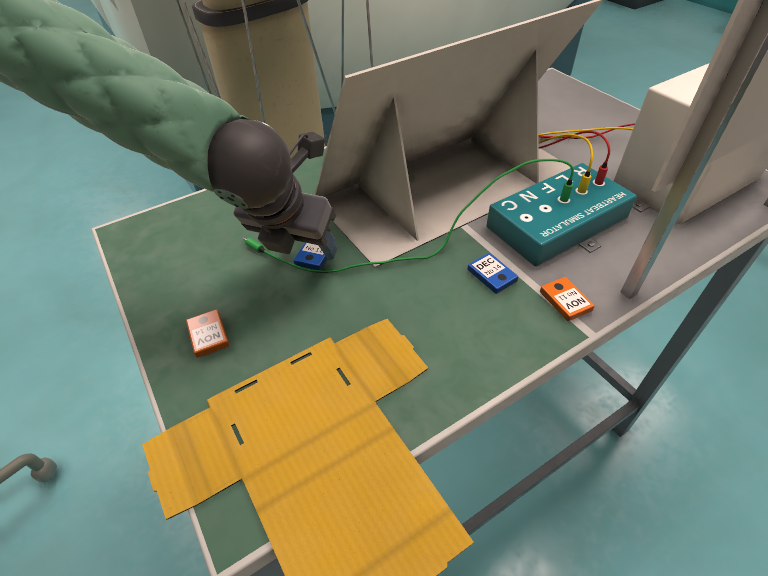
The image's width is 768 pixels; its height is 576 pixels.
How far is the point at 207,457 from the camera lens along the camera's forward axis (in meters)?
0.519

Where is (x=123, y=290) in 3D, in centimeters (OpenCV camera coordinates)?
(-37.0, 0.4, 69.2)

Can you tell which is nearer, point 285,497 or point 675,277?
point 285,497

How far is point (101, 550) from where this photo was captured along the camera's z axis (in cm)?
124.6

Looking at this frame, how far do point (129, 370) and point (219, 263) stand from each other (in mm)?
1119

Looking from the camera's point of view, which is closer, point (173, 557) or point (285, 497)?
point (285, 497)

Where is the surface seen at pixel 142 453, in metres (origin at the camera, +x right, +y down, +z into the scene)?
(-0.703, 0.482, 1.420)

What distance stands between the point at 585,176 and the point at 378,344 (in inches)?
15.85

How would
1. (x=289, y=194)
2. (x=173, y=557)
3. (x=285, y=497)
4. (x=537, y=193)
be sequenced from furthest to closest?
(x=173, y=557) → (x=537, y=193) → (x=289, y=194) → (x=285, y=497)

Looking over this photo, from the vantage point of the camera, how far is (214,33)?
1.142 metres

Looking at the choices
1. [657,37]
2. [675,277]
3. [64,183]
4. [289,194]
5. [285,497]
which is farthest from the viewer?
[657,37]

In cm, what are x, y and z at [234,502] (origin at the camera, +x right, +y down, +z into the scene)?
(-15.0, 21.5, 48.9)

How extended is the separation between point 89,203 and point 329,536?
229.4 centimetres

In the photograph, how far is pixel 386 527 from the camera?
46.7 cm

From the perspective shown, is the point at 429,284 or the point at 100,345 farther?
the point at 100,345

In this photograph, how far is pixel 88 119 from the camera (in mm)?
436

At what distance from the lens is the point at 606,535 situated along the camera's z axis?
1238mm

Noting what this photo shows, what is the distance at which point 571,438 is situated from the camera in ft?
4.644

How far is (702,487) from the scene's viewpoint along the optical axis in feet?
4.305

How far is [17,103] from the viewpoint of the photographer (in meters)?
2.941

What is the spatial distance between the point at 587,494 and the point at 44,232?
2.312m

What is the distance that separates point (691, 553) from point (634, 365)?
1.813 feet

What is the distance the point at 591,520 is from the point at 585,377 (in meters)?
0.441
